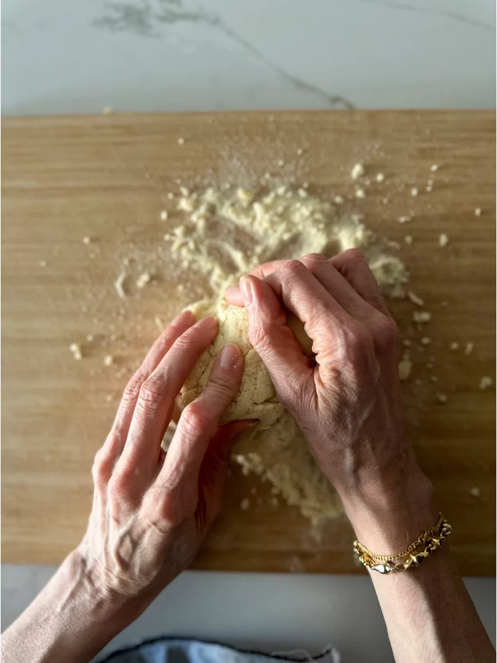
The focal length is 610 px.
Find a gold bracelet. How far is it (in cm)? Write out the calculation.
Location: (409, 552)
Edges: (364, 565), (451, 530)
Span in the image = √((451 − 364)² + (565 − 530)²) = 94 px
Physical span ≈ 6.1 cm
Distance = focal length × physical span ÷ span in the image = 610 × 6.1 ÷ 94 = 39.6 cm
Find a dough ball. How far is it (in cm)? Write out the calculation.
Location: (254, 368)
Edges: (217, 302), (260, 428)
Span in the image = √((260 − 217)² + (428 − 302)²) = 133 px
Physical span ≈ 8.8 cm
Distance = focal length × physical span ÷ span in the image = 610 × 8.8 ÷ 133 = 40.4 cm
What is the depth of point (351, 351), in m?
0.37
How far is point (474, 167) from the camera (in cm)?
48.1
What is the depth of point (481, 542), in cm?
45.8
